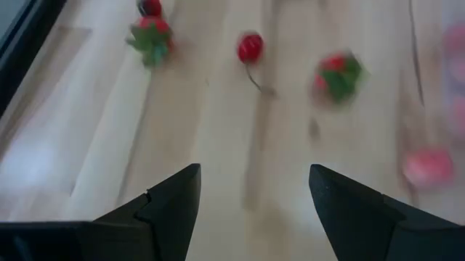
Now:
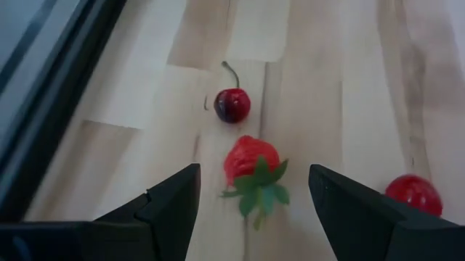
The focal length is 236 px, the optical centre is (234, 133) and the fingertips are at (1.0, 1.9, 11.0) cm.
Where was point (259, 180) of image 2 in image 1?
[152, 38]
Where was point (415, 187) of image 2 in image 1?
[249, 41]
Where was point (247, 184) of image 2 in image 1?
[143, 37]
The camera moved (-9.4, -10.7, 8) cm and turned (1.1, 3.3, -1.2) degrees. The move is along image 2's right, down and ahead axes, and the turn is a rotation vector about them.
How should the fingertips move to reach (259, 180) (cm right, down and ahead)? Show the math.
Same point in image 1: (152, 38)
Lens distortion: small
Without the rotation = (152, 38) rotated by (-1.1, -3.3, 1.2) degrees = (139, 39)
Disparity in y = 39 − 180 = -141 px
Pixels from centre = 39 − 133 = -94 px
Depth = (focal length × move down − pixels from centre × move ahead) / disparity = (236 × (-10.7) − (-94) × 8) / (-141) = (-2525.2 − (-752)) / (-141) = -1773.2 / (-141) = 12.6 cm
Right of the camera = (x − centre x) × depth / focal length = (259 − 234) × 12.6 / 236 = 1.3 cm
Down from the camera = (y − centre y) × depth / focal length = (180 − 133) × 12.6 / 236 = 2.5 cm
Offset = (right, down, depth) − fingertips = (1.3, 2.5, 12.6) − (1.0, 1.9, 11.0) = (0.3, 0.6, 1.6) cm
Between the fingers? maybe
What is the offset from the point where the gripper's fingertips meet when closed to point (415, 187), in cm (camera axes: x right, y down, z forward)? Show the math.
Same point in image 1: (249, 41)
Lens distortion: small
Without the rotation = (249, 41) rotated by (-1.1, -3.3, 1.2) degrees = (237, 47)
Disparity in x = 237 − 415 = -178 px
Pixels from centre = 237 − 234 = 3 px
Depth = (focal length × move right − pixels from centre × move ahead) / disparity = (236 × (-9.4) − 3 × 8) / (-178) = (-2218.4 − 24) / (-178) = -2242.4 / (-178) = 12.6 cm
Right of the camera = (x − centre x) × depth / focal length = (415 − 234) × 12.6 / 236 = 9.7 cm
Down from the camera = (y − centre y) × depth / focal length = (187 − 133) × 12.6 / 236 = 2.9 cm
Offset = (right, down, depth) − fingertips = (9.7, 2.9, 12.6) − (1.0, 1.9, 11.0) = (8.7, 1.0, 1.6) cm
Between the fingers? no
